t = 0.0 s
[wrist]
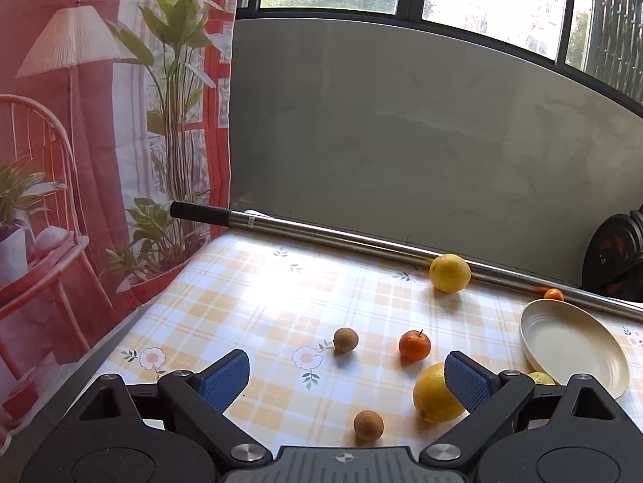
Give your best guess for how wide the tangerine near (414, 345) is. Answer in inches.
1.4 in
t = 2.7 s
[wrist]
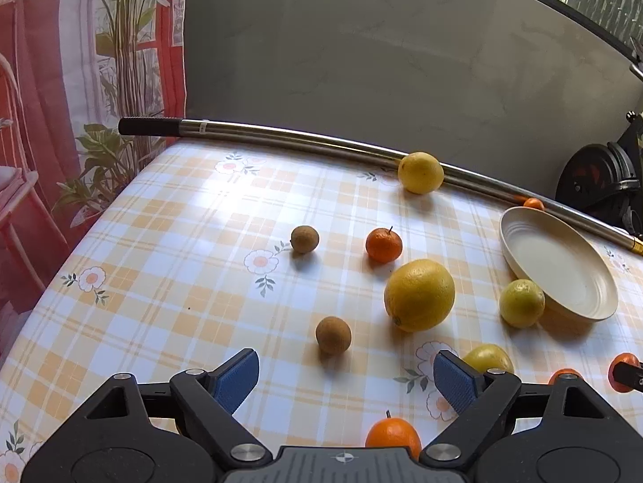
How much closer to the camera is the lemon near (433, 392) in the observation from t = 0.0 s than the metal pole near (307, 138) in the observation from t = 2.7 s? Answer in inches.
6.7 in
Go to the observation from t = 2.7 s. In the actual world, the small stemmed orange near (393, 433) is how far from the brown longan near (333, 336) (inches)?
3.3 in
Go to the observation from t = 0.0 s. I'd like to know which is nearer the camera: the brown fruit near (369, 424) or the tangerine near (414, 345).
the brown fruit
